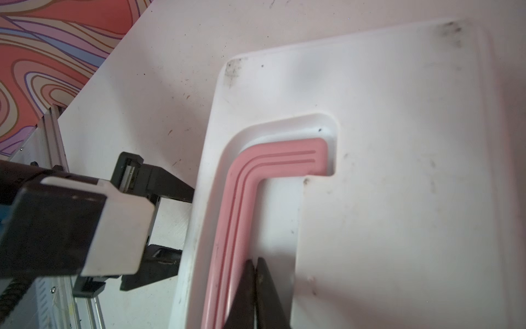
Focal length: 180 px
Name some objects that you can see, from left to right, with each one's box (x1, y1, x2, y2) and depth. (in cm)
1. white plastic box: [170, 19, 526, 329], 7.3 cm
2. pink plastic handle: [202, 138, 328, 329], 10.3 cm

